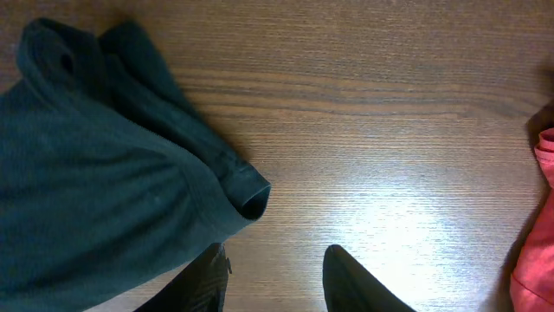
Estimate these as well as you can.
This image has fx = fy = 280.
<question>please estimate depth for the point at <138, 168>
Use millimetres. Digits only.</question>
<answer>225</answer>
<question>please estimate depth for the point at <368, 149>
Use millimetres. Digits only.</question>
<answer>247</answer>
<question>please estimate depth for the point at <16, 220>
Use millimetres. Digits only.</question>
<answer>225</answer>
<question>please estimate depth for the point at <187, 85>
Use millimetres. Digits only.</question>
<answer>227</answer>
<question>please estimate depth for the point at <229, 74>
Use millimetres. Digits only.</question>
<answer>227</answer>
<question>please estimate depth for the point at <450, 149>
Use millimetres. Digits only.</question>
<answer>252</answer>
